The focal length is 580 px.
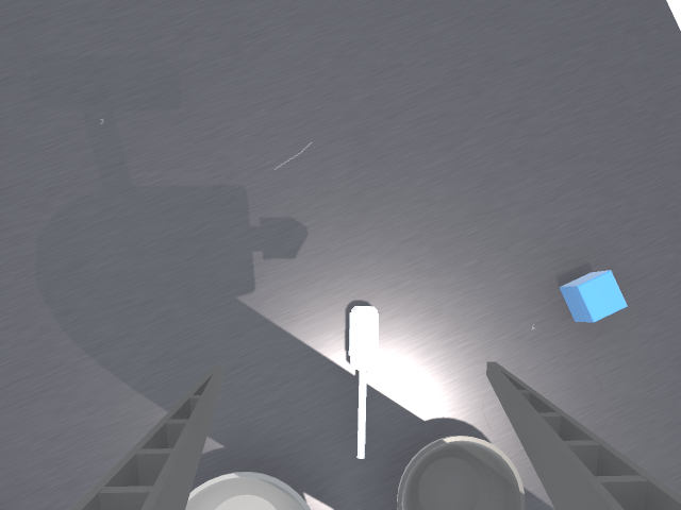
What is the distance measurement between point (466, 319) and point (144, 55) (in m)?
0.313

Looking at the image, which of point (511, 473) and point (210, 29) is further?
point (210, 29)

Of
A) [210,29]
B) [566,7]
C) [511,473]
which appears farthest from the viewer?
[566,7]

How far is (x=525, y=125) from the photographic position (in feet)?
1.500

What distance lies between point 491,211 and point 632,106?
0.492 ft

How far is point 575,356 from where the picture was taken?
44.4 centimetres

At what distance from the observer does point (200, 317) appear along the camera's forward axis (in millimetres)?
418

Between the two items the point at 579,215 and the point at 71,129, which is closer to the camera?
the point at 71,129

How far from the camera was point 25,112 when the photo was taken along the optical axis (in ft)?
1.375

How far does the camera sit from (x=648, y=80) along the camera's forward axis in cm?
47.2

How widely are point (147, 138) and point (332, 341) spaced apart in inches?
8.00

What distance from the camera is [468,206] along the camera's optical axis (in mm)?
446

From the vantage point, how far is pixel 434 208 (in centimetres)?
44.3

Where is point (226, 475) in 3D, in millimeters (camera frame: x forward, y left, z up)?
(372, 74, -142)

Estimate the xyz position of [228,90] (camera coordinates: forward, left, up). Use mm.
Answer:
(436, 85, 124)

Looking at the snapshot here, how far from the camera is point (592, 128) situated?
463 millimetres

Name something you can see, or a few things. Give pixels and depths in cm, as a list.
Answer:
- screwdriver [363,358]: 40.7 cm
- cube [593,296]: 41.9 cm
- bowl [461,477]: 42.2 cm

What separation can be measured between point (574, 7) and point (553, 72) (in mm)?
59
